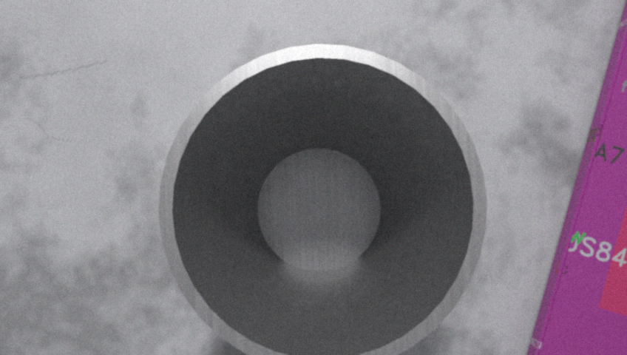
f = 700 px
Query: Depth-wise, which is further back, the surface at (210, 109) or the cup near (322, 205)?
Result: the cup near (322, 205)
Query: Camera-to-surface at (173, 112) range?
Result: 26.2 cm
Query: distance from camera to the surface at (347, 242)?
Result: 25.5 cm
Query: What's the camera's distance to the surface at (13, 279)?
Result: 25.8 cm
